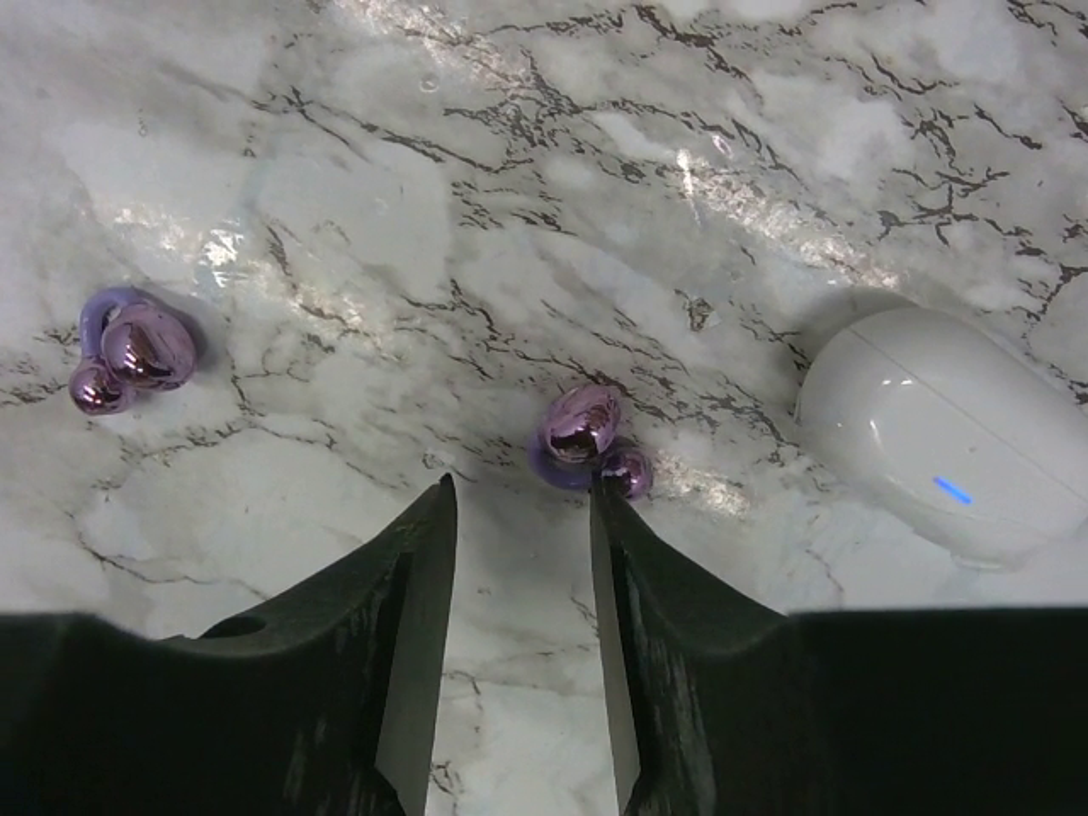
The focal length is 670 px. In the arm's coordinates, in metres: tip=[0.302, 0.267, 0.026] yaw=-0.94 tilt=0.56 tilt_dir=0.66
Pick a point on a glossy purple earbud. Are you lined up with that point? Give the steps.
Glossy purple earbud: pixel (138, 347)
Spot straight below the gripper: (523, 478)
Gap right in the image ~ -0.077 m
Gap up in the image ~ 0.037 m
Image right, in the arm's axes = (cos(yaw), sin(yaw)) = (cos(-0.94), sin(-0.94)) = (0.590, -0.808)
Image up, in the arm's axes = (-sin(yaw), cos(yaw)) = (0.808, 0.590)
Move = gap right * image right + gap up * image up = -0.077 * (0.590, -0.808) + 0.037 * (0.808, 0.590) = (-0.016, 0.084) m
Target = tip + move = (0.302, 0.267) + (-0.016, 0.084) = (0.286, 0.351) m
Distance to move = sqrt((-0.016)**2 + 0.084**2) = 0.086 m
Lined up (within 0.02 m)? 0.086 >= 0.02, so no
